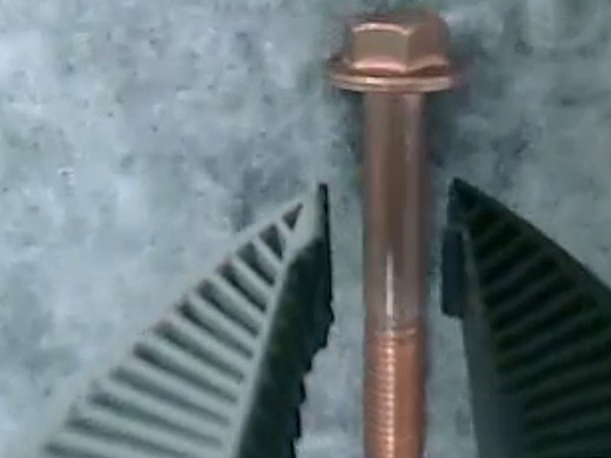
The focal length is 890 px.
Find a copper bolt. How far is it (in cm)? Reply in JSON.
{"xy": [393, 62], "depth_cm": 12.1}
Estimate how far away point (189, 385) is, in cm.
9.0
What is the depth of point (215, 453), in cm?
8.2
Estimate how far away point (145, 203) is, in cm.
13.4
